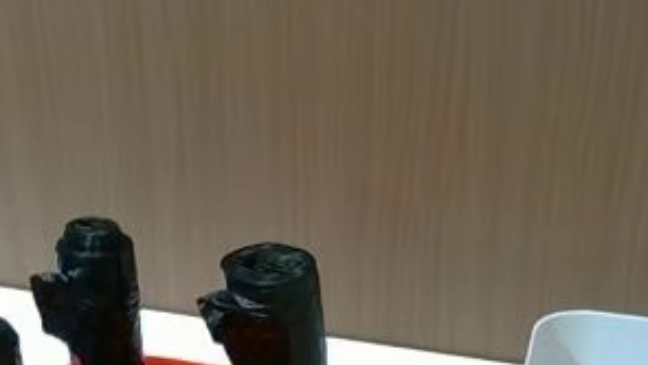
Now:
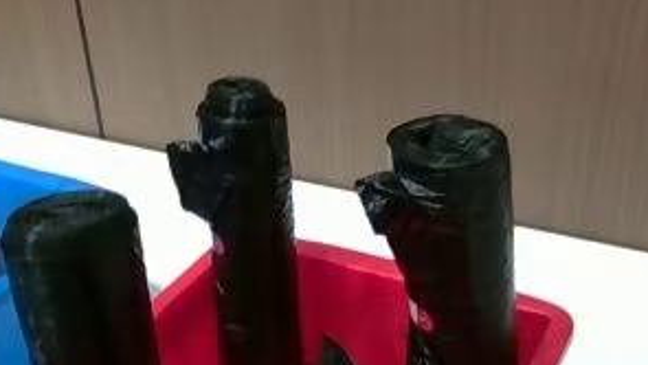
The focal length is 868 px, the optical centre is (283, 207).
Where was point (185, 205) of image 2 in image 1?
[46, 329]
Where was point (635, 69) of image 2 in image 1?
[417, 200]
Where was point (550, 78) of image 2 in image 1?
[350, 208]
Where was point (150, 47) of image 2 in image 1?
out of view
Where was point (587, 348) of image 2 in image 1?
out of view
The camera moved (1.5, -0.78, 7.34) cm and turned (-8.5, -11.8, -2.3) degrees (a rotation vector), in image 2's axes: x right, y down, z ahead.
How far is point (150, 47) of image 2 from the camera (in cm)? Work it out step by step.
Same point in image 1: out of view, so can't triangulate
Depth: about 66.4 cm
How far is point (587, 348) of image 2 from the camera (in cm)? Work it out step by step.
Same point in image 1: out of view, so can't triangulate
Depth: about 46.5 cm
